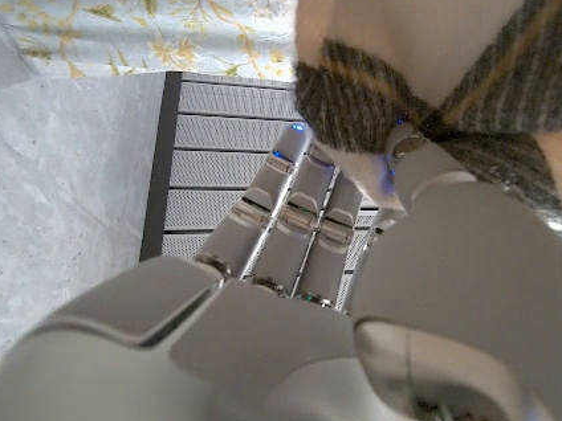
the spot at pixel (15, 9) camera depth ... 68.3 centimetres
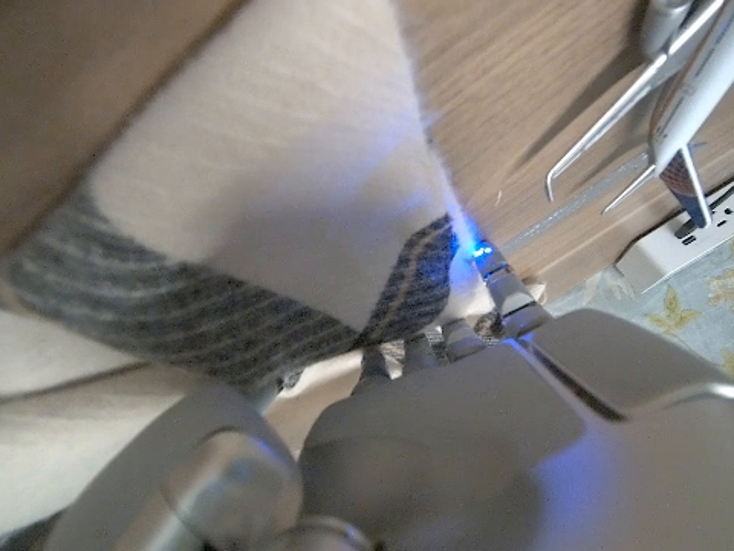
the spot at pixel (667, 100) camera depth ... 12.4 centimetres
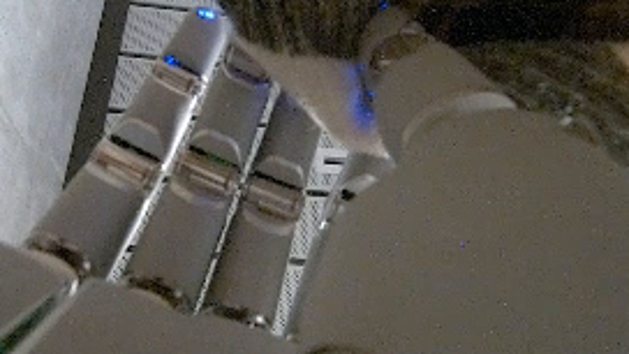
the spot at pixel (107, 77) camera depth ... 151.3 centimetres
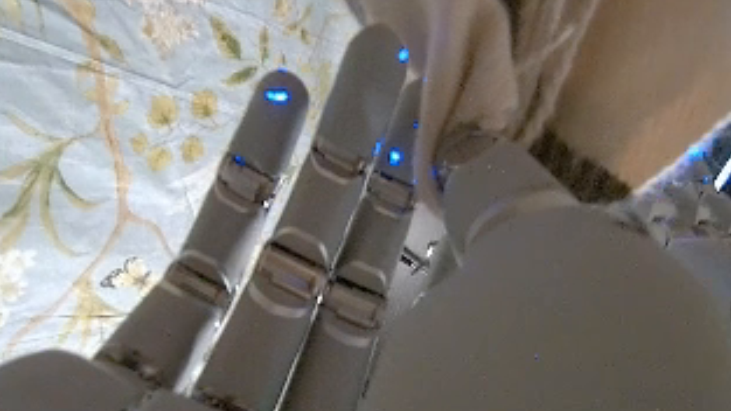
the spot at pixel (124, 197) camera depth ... 52.6 centimetres
